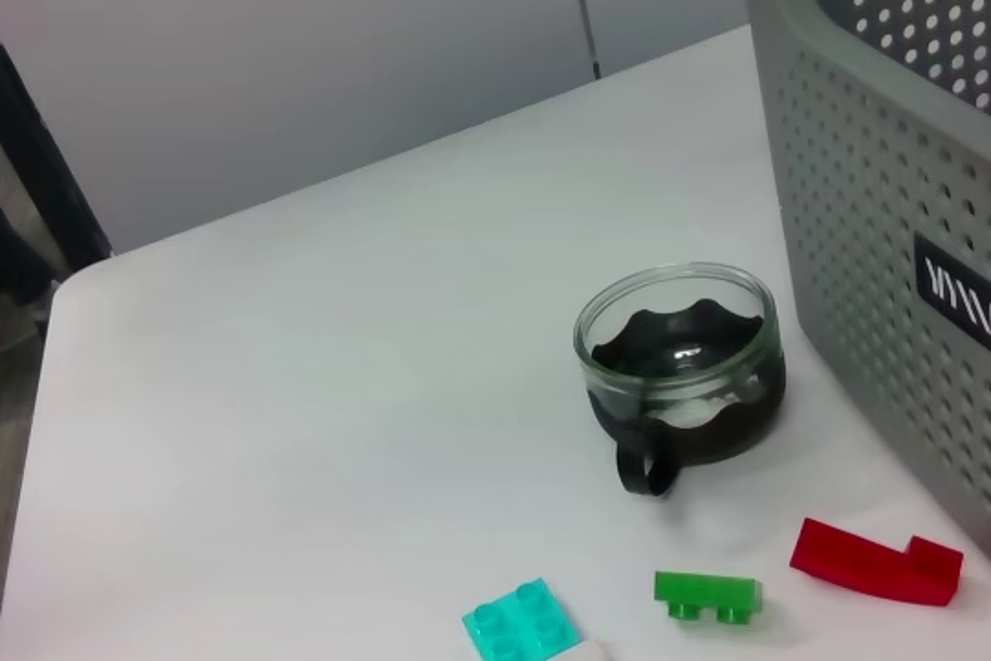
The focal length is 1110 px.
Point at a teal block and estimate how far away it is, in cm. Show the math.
Location: (519, 630)
Endpoints: (481, 659), (559, 607)
Span in pixels = sqrt((559 - 481)^2 + (659 - 607)^2) = 94 px
Real span ≈ 3.1 cm
Depth = focal length * real span / span in pixels = 1110 * 3.1 / 94 = 36.6 cm
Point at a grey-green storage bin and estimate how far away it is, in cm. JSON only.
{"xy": [946, 17], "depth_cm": 43.2}
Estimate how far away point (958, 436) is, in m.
0.330
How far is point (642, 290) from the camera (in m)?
0.447
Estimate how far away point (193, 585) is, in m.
0.440
